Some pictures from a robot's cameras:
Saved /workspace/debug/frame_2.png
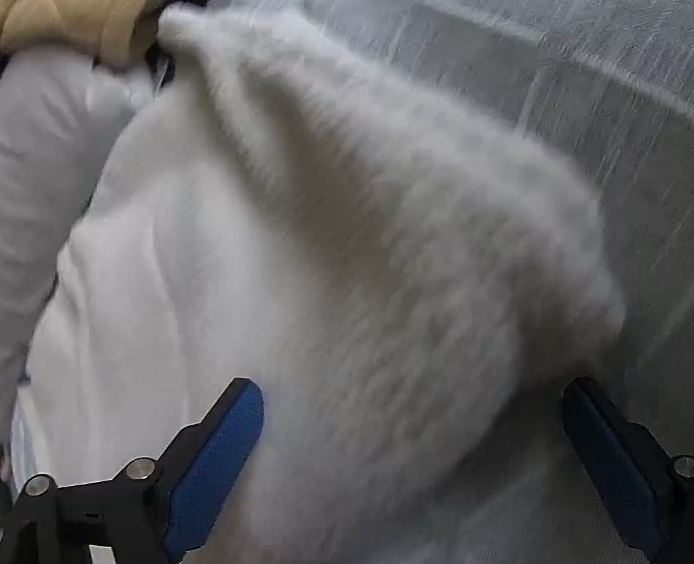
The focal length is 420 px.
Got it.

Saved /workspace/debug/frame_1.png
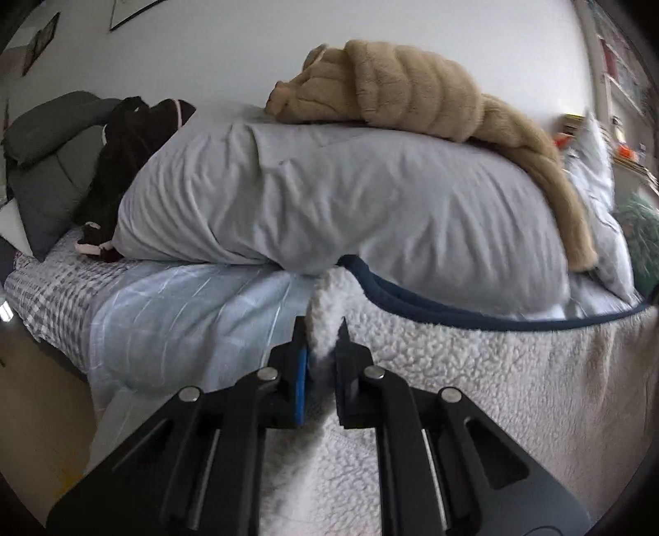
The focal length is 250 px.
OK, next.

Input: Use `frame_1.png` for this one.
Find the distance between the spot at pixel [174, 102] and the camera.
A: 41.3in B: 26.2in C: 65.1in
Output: B
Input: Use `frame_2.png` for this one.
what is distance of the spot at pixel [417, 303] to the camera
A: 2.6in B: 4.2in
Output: B
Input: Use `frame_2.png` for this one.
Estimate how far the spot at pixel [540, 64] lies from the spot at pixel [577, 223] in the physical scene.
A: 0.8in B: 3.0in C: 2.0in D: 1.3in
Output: C
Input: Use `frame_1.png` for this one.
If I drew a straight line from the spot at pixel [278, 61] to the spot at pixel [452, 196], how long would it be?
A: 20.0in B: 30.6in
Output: B
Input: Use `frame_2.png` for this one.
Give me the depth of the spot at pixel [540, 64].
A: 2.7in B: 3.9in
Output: B
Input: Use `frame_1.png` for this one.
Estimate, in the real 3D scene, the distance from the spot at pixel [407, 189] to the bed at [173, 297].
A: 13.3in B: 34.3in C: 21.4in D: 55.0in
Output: A
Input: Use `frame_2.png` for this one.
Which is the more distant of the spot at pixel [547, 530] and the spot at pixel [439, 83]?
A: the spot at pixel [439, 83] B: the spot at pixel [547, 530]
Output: A
